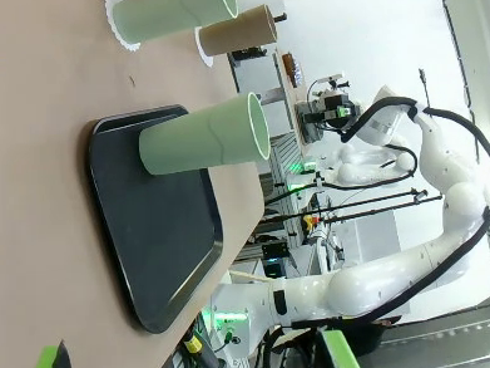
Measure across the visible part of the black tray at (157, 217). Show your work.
Actual size ≈ 26.4 cm
Edge pixels: (127, 115), (188, 301)
Size in pixels = √((188 − 127)² + (301 − 115)²) = 196 px
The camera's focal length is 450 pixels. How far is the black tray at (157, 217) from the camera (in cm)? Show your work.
Distance = focal length × actual size ÷ size in pixels = 450 × 26.4 ÷ 196 = 60.6 cm
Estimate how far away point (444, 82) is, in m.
3.160
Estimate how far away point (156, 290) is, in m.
0.561
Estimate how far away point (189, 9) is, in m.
0.555
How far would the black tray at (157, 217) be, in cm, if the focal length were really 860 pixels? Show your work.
Distance = focal length × actual size ÷ size in pixels = 860 × 26.4 ÷ 196 = 115.8 cm
